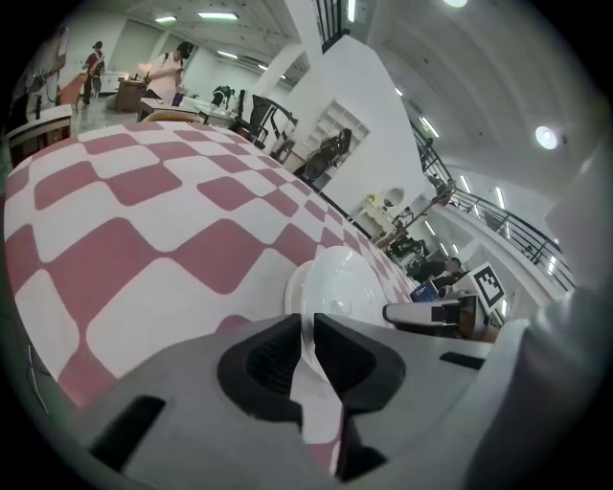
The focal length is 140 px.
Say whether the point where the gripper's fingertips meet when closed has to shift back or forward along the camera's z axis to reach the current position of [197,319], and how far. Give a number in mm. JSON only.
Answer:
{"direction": "back", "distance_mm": 27}

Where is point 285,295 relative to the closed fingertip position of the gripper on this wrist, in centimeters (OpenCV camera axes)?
(-2.9, 0.0, 3.5)

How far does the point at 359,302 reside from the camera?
0.158 m

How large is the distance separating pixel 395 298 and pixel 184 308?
0.430 metres

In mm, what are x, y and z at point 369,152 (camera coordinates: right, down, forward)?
(1425, -2075, 2801)

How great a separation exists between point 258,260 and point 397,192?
4.101m

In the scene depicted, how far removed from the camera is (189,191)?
0.145 meters

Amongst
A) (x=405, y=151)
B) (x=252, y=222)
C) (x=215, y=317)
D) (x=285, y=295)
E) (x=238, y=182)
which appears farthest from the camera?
(x=405, y=151)

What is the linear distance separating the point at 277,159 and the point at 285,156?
18.9cm

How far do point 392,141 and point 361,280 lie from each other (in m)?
3.866

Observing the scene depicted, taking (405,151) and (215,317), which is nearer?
(215,317)

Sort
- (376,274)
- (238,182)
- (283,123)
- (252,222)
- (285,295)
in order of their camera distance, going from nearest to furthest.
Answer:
1. (285,295)
2. (252,222)
3. (238,182)
4. (376,274)
5. (283,123)

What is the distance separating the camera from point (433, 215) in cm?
465.3

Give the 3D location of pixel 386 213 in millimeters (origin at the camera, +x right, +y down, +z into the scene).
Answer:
(2045, -775, 3375)

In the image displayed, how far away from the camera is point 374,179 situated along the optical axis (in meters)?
3.123

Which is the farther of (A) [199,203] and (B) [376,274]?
(B) [376,274]

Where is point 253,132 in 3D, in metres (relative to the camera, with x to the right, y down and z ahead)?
(-0.685, -1.457, 1.548)

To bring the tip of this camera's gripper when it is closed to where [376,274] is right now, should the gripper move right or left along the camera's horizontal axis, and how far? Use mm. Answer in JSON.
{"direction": "right", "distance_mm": 182}

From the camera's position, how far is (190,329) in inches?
2.97

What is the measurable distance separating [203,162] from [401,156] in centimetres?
398.6

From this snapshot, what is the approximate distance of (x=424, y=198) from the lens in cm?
445.7

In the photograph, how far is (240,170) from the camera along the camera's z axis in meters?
0.258

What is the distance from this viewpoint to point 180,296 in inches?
3.32

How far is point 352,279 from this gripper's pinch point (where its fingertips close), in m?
0.069

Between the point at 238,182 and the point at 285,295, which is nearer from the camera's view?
the point at 285,295

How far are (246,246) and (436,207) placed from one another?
6.653 metres

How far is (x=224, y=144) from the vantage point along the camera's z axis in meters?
0.293
